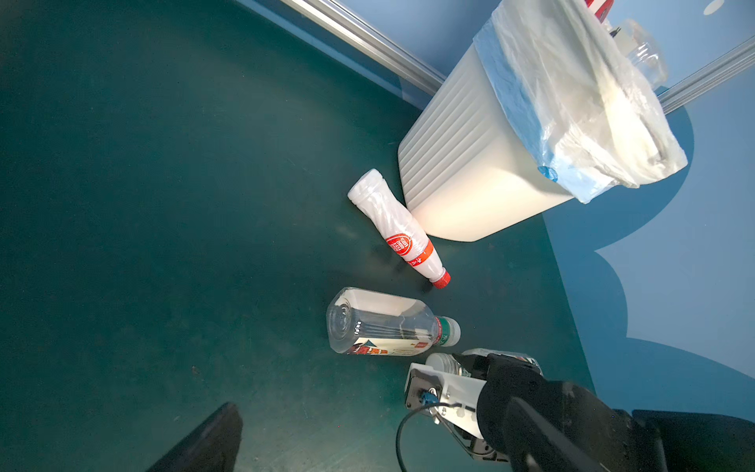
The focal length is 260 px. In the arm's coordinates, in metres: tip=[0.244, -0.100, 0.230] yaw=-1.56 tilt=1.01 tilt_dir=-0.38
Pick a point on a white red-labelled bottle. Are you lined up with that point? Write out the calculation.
White red-labelled bottle: at (371, 194)
Spot straight below the gripper: (255, 395)
Gap right in the image ≈ 0.095 m
Gap up in the image ≈ 0.225 m
Image right, in the arm's axes = (cos(yaw), sin(yaw)) = (cos(-1.56), sin(-1.56)) = (0.011, -1.000)
Image up, in the arm's axes = (-sin(yaw), cos(yaw)) = (1.000, 0.011)
Move = gap right · image right + gap up · image up = 0.095 · (0.011, -1.000) + 0.225 · (1.000, 0.011) = (0.226, -0.093) m
New position = tip + move = (0.244, -0.100) + (0.226, -0.093) = (0.470, -0.193) m
Distance to move = √(0.226² + (-0.093)²) = 0.244 m
Lined up (within 0.02 m)? 0.244 ≥ 0.02, so no
